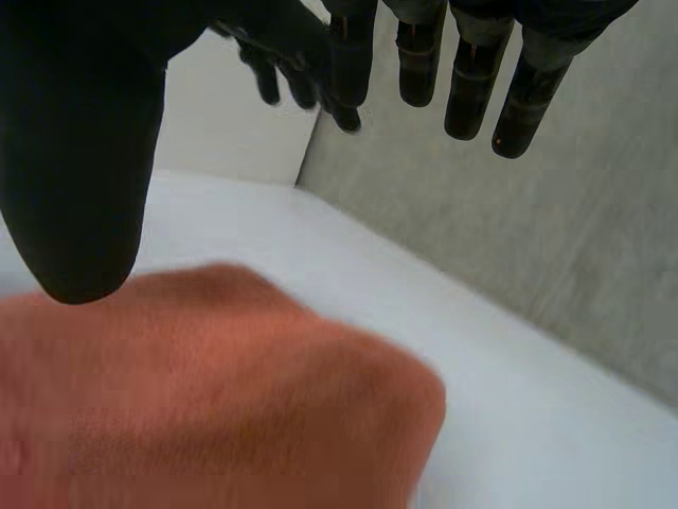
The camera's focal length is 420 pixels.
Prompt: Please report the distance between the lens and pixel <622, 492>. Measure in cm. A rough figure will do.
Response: ~32 cm

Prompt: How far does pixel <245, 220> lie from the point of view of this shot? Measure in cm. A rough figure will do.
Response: ~60 cm

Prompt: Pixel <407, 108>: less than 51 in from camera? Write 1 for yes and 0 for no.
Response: 1

